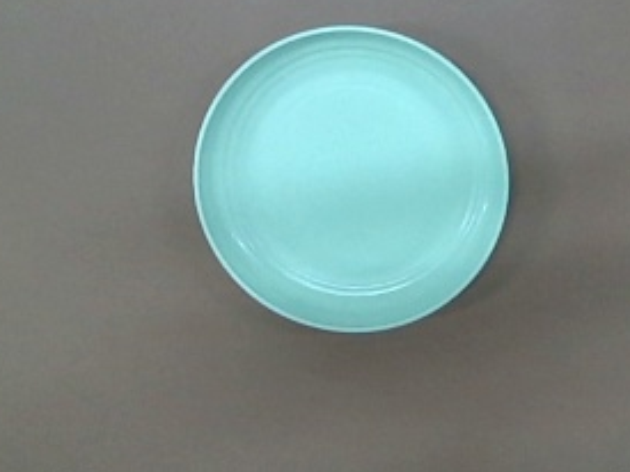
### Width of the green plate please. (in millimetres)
199 mm

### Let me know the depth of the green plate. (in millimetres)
578 mm

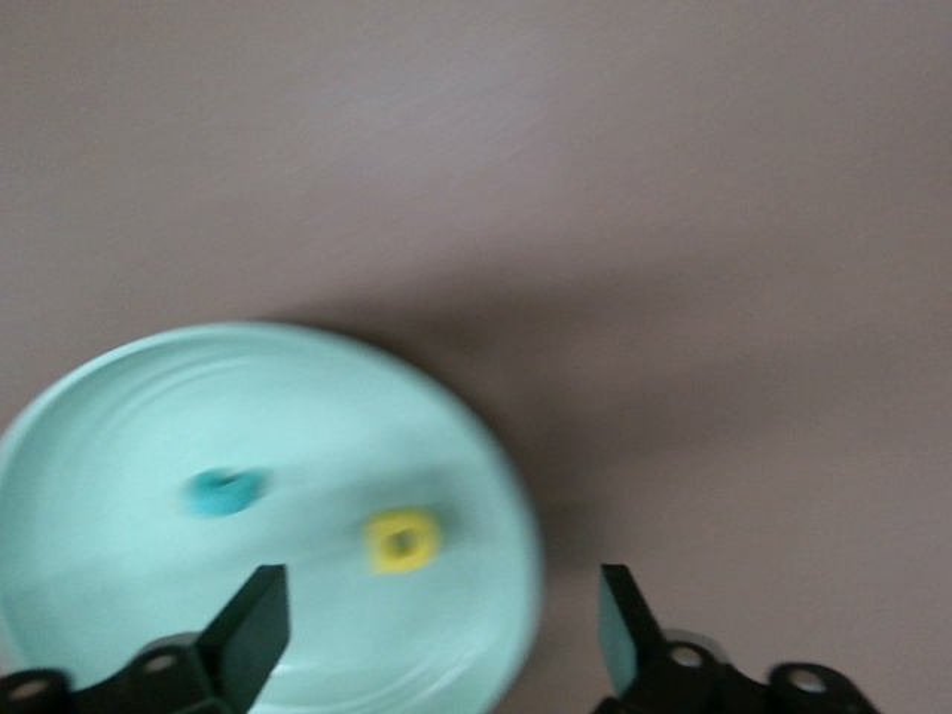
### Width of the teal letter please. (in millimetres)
17 mm

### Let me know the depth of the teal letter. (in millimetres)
218 mm

